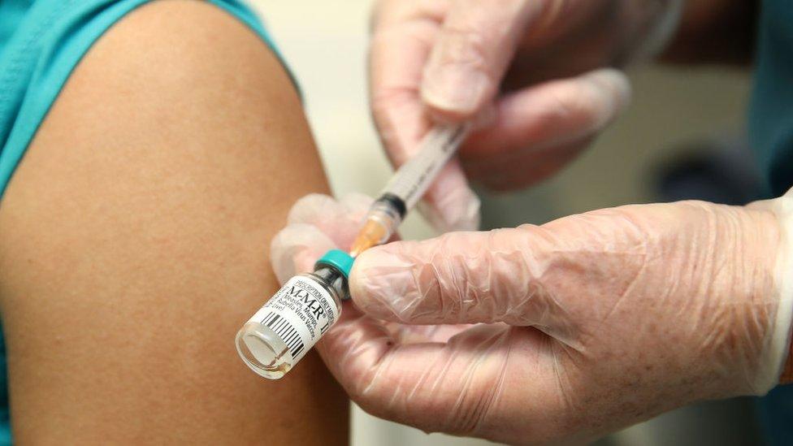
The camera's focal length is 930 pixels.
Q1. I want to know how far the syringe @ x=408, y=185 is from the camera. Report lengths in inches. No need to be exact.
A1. I'd say 11in.

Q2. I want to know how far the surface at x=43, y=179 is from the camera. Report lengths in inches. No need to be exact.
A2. I'd say 10in.

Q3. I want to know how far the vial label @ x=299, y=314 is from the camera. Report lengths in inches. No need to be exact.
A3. I'd say 9in.

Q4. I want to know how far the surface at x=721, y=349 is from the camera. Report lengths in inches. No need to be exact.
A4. I'd say 9in.

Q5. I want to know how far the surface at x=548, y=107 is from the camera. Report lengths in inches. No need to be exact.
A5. I'd say 13in.

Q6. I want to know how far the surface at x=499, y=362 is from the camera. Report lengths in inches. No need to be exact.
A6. I'd say 9in.

